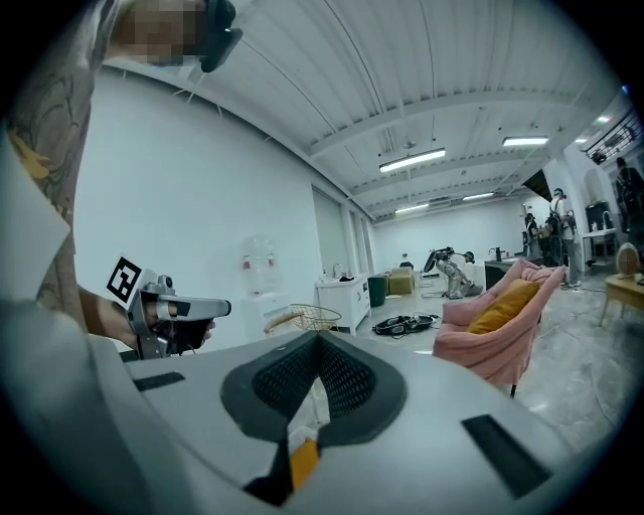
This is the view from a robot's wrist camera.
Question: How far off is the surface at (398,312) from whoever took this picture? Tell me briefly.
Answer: About 2.54 meters.

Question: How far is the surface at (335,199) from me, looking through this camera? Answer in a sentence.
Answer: The depth is 3.70 meters.

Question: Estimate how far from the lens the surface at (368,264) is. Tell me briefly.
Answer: Close to 5.00 meters.

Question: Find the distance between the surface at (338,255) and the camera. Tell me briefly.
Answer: Depth: 3.40 meters.

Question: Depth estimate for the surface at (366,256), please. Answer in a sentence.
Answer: I'd say 4.77 meters.

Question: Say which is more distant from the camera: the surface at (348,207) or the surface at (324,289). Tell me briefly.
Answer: Looks like the surface at (348,207).

